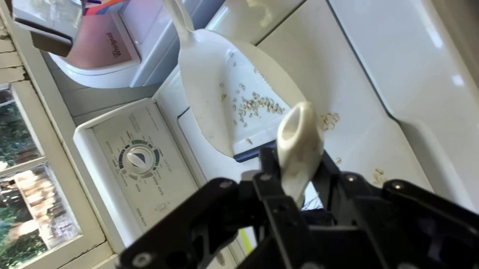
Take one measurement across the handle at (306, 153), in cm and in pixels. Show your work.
Real size ≈ 2.5 cm
Opposite edges: (278, 156), (323, 152)
Size in pixels = sqrt((323 - 278)^2 + (156 - 152)^2) = 45 px
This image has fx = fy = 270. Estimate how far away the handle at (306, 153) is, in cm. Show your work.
Depth = focal length * real size / size in pixels = 270 * 2.5 / 45 = 15.0 cm
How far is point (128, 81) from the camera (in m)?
0.75
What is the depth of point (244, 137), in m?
0.49
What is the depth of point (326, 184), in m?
0.14
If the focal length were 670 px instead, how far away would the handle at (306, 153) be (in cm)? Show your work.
Depth = focal length * real size / size in pixels = 670 * 2.5 / 45 = 37.2 cm
